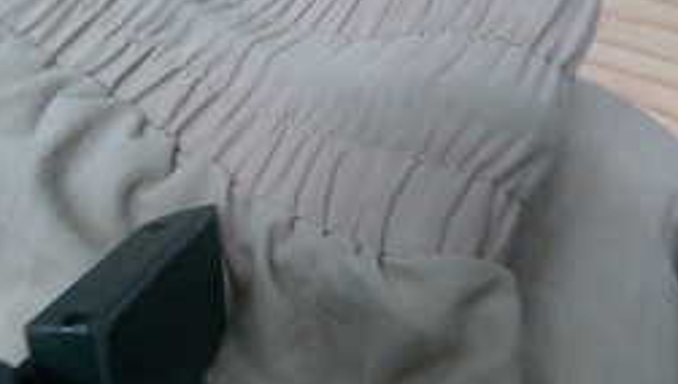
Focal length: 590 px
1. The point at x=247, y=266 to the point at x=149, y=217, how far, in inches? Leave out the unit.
1
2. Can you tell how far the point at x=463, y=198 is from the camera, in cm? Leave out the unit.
8
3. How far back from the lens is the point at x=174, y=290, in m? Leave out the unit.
0.08
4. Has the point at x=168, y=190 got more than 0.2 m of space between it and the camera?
No
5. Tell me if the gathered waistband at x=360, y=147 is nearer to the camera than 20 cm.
Yes
